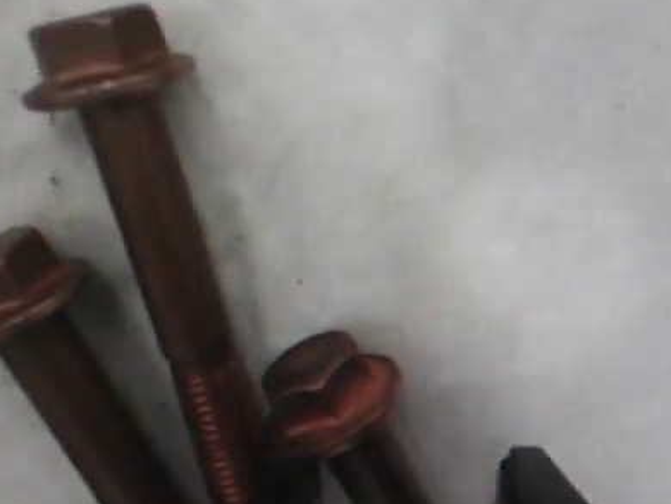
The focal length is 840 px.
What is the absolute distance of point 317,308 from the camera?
0.106m

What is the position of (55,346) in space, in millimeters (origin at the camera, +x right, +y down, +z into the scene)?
(-33, 11, 103)

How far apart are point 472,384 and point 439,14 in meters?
0.047

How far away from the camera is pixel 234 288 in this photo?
10.5 centimetres

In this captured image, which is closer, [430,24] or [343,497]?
[430,24]

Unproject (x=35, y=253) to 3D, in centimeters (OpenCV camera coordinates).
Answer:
(-3.4, 0.0, 10.1)

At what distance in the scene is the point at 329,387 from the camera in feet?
0.340

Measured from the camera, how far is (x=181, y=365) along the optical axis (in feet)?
0.333

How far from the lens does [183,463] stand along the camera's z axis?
0.114 meters

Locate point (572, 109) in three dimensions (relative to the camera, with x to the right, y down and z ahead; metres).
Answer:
(0.028, -0.017, 0.097)

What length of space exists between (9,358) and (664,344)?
0.081m

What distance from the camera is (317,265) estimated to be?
0.341 ft

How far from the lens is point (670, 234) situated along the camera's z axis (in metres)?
0.102

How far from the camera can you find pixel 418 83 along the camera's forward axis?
9.7 cm

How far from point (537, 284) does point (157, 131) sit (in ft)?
0.161

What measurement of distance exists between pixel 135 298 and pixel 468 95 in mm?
47

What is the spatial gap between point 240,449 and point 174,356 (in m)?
0.014

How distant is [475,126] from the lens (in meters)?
0.098

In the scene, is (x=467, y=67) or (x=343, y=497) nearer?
(x=467, y=67)
